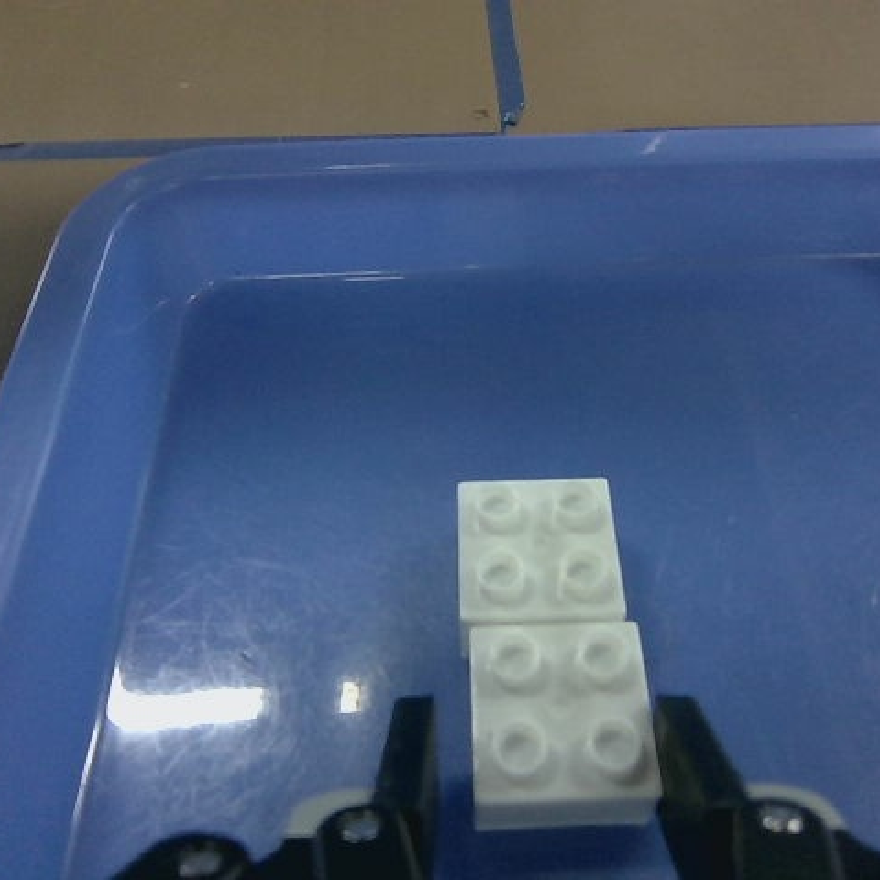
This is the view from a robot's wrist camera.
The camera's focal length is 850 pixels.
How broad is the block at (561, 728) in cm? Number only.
3.2
